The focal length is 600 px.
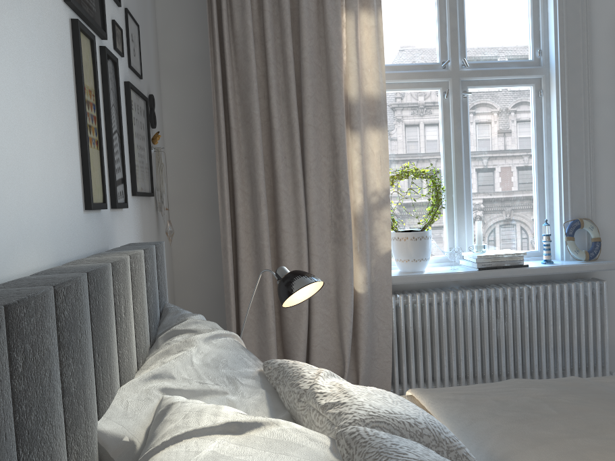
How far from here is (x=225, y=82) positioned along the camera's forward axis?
2.87m

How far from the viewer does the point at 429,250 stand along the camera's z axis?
3.08 m

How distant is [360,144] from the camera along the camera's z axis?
284 cm

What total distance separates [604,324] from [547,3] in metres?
1.74

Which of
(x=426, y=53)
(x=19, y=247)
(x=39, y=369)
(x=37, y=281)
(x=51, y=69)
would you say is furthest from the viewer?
(x=426, y=53)

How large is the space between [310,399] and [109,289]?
50 centimetres

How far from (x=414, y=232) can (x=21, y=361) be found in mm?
2455

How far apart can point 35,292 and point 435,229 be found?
8.84ft

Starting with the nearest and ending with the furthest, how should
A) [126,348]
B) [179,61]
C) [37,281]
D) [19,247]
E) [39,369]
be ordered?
[39,369]
[37,281]
[19,247]
[126,348]
[179,61]

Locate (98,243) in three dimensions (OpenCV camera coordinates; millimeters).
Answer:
(-597, 37, 1718)

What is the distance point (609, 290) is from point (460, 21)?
1.67 meters

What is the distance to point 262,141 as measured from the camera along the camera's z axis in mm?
2879

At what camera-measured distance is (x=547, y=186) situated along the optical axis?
10.7ft

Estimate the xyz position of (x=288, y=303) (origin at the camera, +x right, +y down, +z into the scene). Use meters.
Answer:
(-0.06, 0.24, 2.00)

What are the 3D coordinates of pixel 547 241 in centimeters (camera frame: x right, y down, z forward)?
(125, 6, 310)

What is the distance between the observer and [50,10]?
1.43m

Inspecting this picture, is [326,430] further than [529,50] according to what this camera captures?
No

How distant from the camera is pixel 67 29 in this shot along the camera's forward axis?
60.9 inches

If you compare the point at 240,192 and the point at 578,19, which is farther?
the point at 578,19

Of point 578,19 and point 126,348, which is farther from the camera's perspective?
point 578,19

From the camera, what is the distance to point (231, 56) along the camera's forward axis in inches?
111

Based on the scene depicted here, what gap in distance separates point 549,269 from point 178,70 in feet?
6.98

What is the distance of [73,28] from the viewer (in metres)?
1.59
